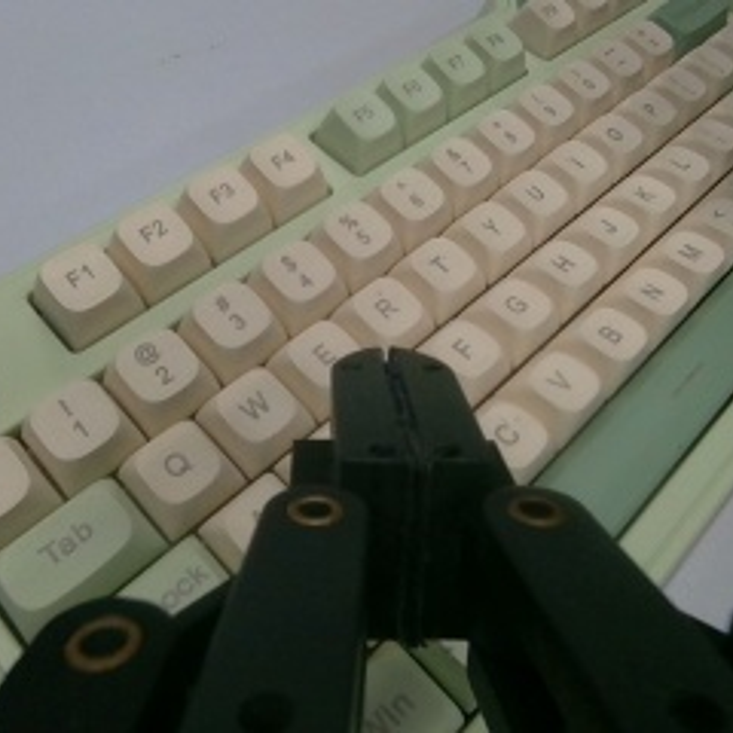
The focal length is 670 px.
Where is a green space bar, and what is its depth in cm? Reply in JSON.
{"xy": [636, 438], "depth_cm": 13.6}
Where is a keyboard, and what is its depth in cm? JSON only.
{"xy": [536, 215], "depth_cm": 16.8}
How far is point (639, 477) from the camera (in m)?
0.132
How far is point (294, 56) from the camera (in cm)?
25.6
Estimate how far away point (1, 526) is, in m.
0.115
